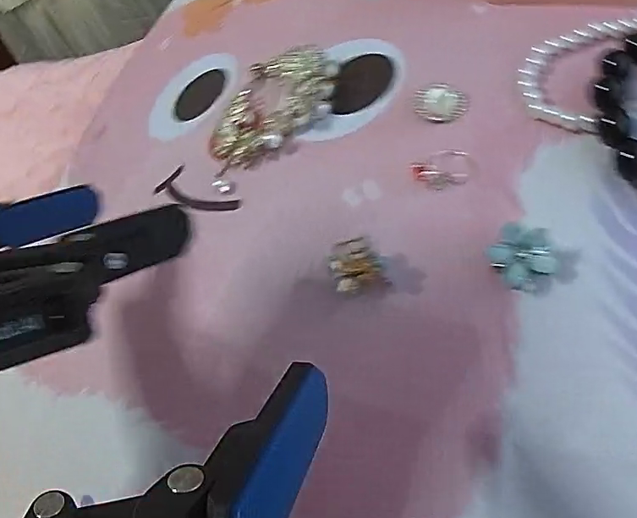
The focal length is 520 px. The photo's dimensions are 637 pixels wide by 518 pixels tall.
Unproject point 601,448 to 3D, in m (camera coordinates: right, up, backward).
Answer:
(0.081, -0.059, -0.131)

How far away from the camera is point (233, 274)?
8.96 inches

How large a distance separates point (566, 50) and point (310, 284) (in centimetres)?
15.3

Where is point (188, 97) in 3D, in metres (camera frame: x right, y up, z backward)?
(-0.088, 0.099, -0.315)

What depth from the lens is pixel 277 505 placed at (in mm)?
87

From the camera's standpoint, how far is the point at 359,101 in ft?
0.79

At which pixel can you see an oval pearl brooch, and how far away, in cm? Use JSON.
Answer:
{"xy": [438, 103], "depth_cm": 21.3}

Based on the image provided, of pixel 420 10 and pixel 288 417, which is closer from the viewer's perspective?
pixel 288 417

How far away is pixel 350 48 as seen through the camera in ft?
0.87

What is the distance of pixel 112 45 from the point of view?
5.224 feet

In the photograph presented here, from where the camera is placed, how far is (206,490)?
0.08 m

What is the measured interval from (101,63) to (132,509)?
803 mm

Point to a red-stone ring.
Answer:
[441,169]

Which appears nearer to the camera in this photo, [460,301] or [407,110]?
[460,301]

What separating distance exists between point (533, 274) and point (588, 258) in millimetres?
20

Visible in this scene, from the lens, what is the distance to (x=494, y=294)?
0.554 feet

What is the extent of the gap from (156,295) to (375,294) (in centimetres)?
11.7

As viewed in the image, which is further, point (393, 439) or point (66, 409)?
point (66, 409)

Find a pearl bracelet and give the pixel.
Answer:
(564, 78)

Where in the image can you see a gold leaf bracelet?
[276, 114]

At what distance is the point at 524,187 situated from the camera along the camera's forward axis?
7.12 inches
